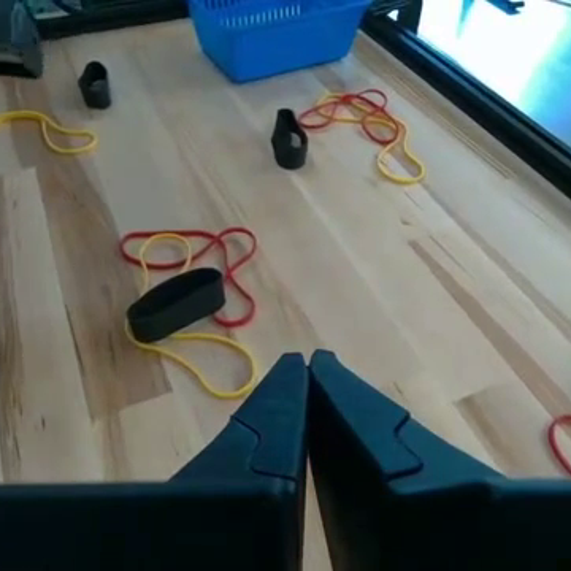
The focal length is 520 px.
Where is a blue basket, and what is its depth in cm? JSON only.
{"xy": [264, 37], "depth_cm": 44.4}
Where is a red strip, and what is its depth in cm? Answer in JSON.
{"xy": [214, 238], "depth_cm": 34.6}
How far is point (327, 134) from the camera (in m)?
0.432
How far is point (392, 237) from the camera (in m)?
0.352
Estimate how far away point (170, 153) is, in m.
0.411
